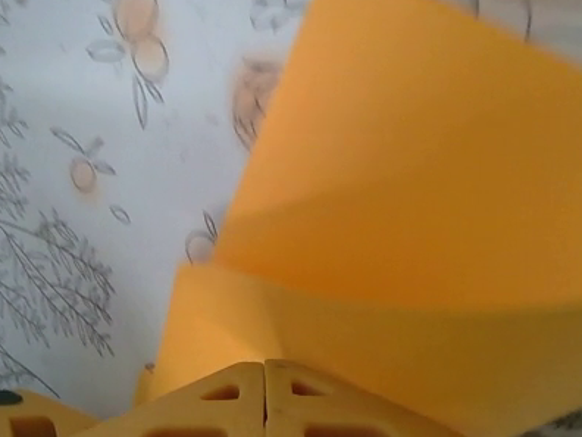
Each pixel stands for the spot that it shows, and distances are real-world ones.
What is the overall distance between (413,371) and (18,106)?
0.12 metres

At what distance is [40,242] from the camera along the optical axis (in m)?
0.15

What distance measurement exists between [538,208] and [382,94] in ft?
0.09

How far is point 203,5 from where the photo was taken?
105mm

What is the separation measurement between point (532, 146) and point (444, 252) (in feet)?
0.06

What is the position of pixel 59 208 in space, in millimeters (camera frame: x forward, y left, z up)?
(143, 58, 3)

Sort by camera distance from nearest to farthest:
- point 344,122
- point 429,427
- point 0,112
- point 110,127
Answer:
point 429,427, point 344,122, point 110,127, point 0,112

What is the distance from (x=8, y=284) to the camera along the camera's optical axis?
16.6 cm

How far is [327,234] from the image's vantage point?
0.321 ft

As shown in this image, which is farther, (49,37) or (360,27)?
(49,37)

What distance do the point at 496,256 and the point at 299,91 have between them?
41mm

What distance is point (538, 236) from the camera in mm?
78

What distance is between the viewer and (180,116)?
0.376 feet

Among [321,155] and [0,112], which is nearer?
[321,155]

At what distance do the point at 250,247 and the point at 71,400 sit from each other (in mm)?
87

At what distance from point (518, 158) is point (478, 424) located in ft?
0.13

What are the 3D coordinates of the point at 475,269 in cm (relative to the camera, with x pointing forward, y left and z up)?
(8.2, -2.6, -0.7)

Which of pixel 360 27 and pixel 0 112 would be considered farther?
pixel 0 112

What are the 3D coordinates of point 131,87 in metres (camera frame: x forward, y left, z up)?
(0.120, 0.034, 0.028)

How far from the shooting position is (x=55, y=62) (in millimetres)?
131

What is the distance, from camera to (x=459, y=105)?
82 millimetres

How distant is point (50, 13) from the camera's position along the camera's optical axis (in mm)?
128

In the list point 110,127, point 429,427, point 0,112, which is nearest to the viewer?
point 429,427
